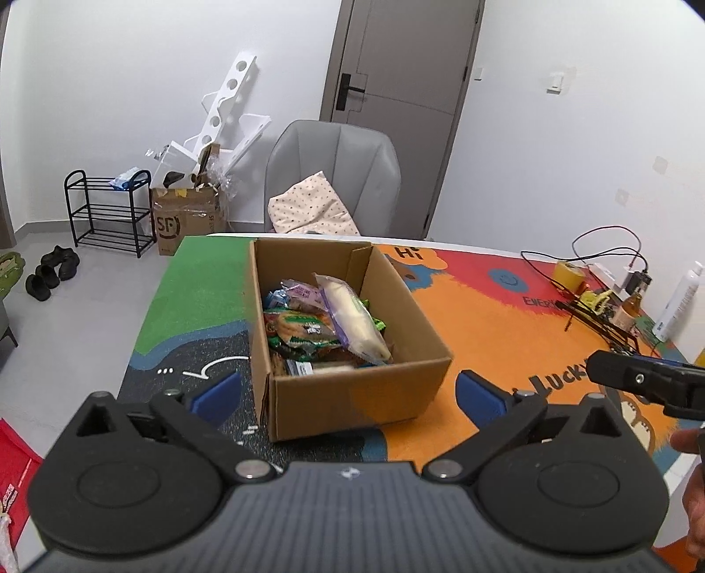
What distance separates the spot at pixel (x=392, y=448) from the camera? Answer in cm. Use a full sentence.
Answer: Judging by eye, the spot at pixel (x=392, y=448) is 29.3 cm from the camera.
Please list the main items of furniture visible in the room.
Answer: A table, a grey chair and a black shoe rack are visible.
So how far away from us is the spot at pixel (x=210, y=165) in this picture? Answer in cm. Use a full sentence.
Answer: From the lens, the spot at pixel (x=210, y=165) is about 158.7 cm away.
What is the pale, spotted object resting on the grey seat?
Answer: A cushion
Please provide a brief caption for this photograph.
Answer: Robot gripper facing a box of packaged goods
